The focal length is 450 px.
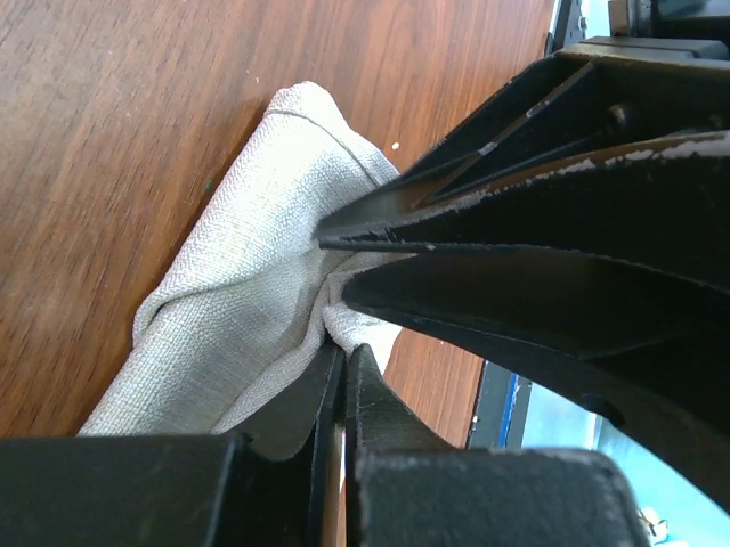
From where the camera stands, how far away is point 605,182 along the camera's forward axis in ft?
0.205

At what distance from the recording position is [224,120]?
0.400 feet

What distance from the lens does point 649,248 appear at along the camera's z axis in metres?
0.062

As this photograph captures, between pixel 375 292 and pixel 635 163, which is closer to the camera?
pixel 635 163

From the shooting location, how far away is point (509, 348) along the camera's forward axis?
0.333 feet

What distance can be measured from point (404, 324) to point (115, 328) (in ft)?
0.235

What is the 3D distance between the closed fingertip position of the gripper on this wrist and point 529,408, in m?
0.297

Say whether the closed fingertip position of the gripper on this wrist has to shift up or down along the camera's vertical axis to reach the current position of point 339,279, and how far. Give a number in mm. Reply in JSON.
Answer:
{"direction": "up", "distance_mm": 24}

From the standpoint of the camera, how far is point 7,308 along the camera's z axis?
0.278 ft

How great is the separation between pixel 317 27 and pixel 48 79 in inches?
3.49

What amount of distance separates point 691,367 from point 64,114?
0.129 m

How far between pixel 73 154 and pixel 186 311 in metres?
0.041

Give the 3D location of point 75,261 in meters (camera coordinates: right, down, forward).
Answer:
(-0.063, -0.003, 0.094)

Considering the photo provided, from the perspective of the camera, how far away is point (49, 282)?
0.296ft

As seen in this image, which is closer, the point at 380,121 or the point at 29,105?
the point at 29,105

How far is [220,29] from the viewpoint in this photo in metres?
0.119

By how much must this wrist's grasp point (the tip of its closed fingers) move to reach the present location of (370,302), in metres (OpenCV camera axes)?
(0.008, -0.017, -0.019)

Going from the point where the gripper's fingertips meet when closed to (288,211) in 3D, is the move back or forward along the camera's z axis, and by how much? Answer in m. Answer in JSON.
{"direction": "back", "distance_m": 0.025}

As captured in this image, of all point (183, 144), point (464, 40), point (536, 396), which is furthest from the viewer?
point (536, 396)

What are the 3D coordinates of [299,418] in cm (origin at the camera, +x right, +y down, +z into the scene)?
(-1.4, 2.6, 8.2)

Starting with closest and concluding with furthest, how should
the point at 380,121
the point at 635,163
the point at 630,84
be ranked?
the point at 635,163 < the point at 630,84 < the point at 380,121

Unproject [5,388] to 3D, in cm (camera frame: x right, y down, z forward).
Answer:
(-7.1, 2.2, 8.5)

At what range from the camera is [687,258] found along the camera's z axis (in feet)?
0.192

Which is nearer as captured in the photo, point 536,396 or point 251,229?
point 251,229

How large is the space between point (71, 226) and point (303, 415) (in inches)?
2.49

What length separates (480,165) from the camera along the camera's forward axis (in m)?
0.103

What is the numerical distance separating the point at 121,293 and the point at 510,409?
0.311m
